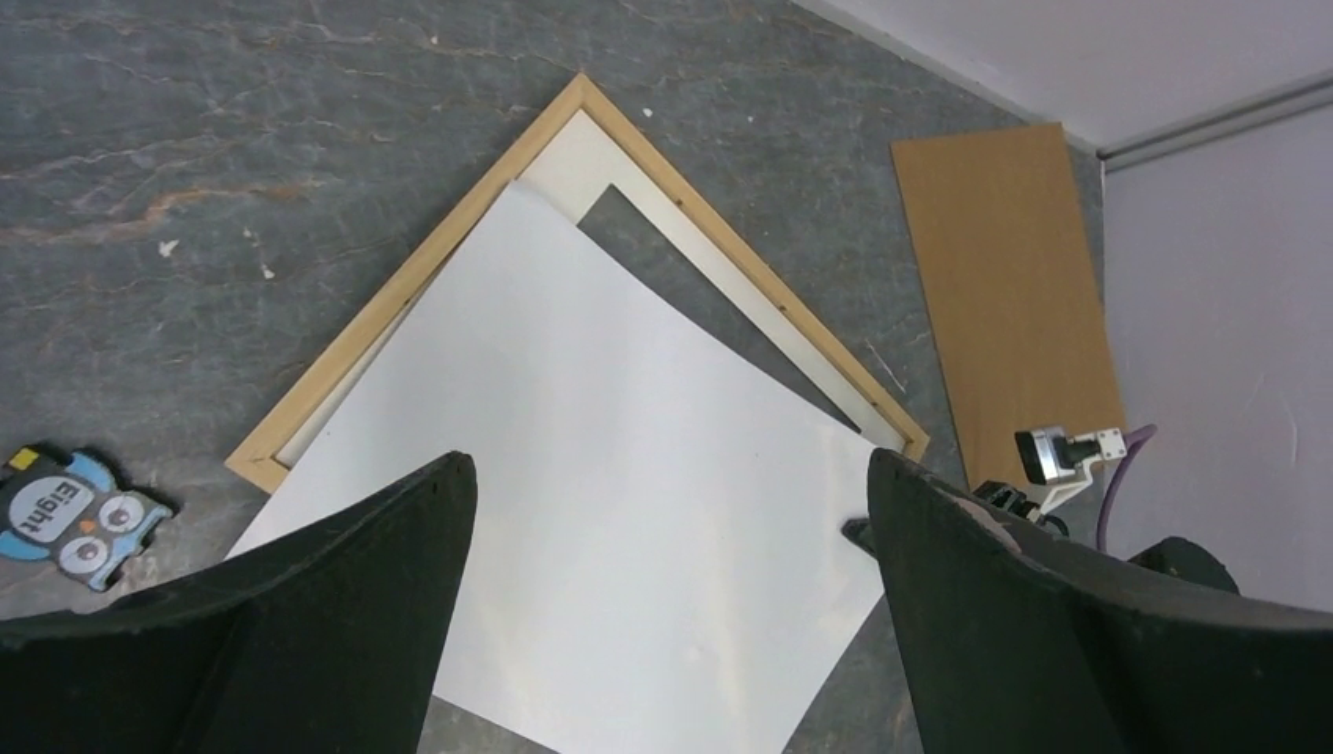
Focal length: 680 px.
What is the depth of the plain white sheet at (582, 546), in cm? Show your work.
Actual size ≈ 31.0 cm
Endpoints: (463, 707), (728, 350)
Size in pixels = √((728 - 463)² + (707 - 350)²) = 445 px
Depth = focal length × actual size / size in pixels = 680 × 31.0 / 445 = 47.4 cm
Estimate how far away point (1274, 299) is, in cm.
71.8
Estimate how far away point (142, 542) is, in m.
0.347
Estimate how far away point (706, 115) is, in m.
0.546
